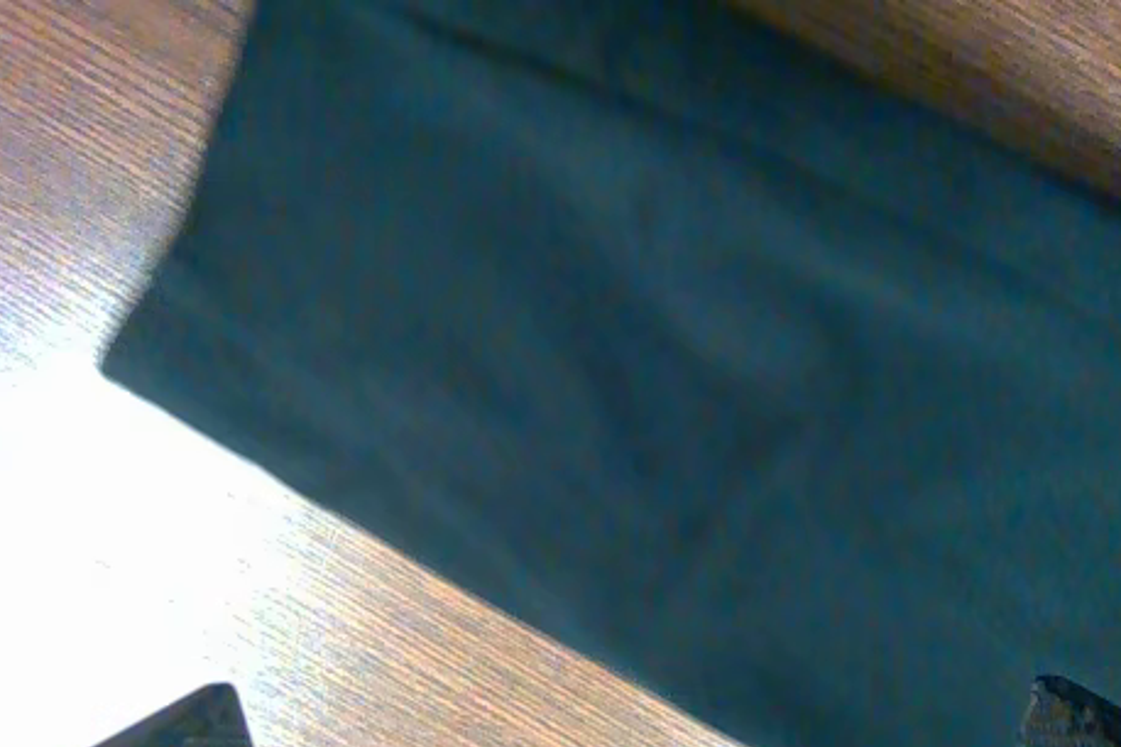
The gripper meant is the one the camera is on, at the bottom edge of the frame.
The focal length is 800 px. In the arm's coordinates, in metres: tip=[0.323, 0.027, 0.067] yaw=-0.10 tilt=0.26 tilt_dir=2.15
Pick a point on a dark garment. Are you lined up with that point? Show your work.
Dark garment: at (860, 429)
Where the gripper would land: (696, 514)
Offset right in the picture ≈ 0.032 m
Offset up in the picture ≈ 0.020 m
Picture right, in the arm's axes = (cos(yaw), sin(yaw)) = (cos(-0.10), sin(-0.10)) = (0.995, -0.100)
Picture up, in the arm's axes = (-sin(yaw), cos(yaw)) = (0.100, 0.995)
Move = offset right × picture right + offset up × picture up = 0.032 × (0.995, -0.100) + 0.020 × (0.100, 0.995) = (0.034, 0.017) m
Target = tip + move = (0.323, 0.027) + (0.034, 0.017) = (0.357, 0.044) m
Distance to move = √(0.034² + 0.017²) = 0.038 m
Lined up (within 0.02 m)? 0.038 ≥ 0.02, so no
